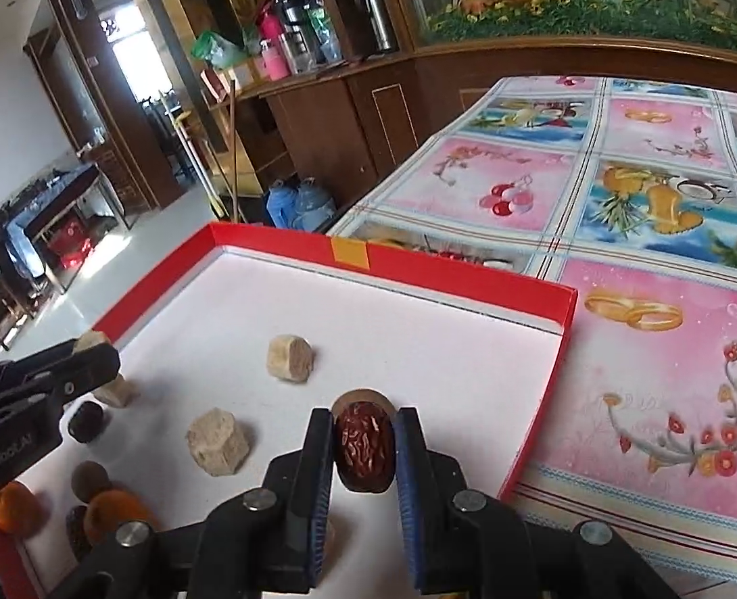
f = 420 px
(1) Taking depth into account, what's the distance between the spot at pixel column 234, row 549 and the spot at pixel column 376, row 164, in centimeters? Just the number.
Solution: 153
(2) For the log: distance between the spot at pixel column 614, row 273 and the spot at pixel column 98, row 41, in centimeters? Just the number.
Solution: 395
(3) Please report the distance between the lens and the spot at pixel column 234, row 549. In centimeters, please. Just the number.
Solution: 6
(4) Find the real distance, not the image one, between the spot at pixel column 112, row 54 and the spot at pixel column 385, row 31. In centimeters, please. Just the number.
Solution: 283
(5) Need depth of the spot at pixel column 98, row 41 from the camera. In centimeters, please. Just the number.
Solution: 245
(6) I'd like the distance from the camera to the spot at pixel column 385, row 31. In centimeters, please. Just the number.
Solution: 130
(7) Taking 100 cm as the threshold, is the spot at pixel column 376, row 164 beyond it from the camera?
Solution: yes
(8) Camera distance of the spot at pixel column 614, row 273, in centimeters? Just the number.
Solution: 20
